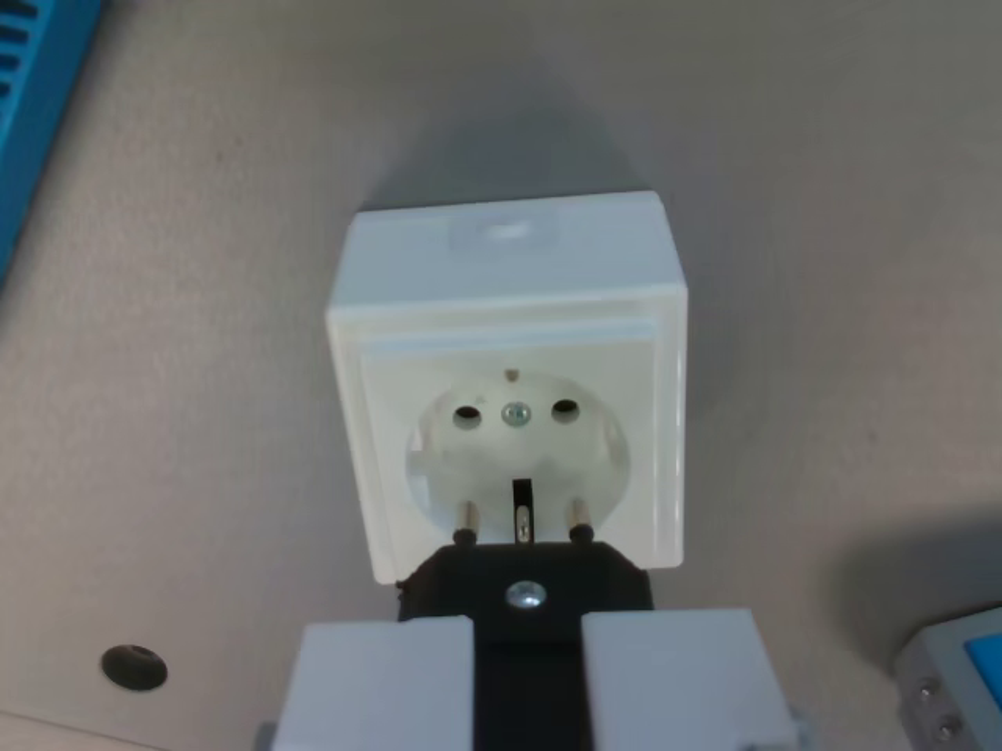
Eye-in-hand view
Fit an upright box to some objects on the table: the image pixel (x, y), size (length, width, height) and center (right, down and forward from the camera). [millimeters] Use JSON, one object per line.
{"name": "white power socket", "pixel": [479, 349], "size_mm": [59, 58, 51], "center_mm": [2, 0, 187]}

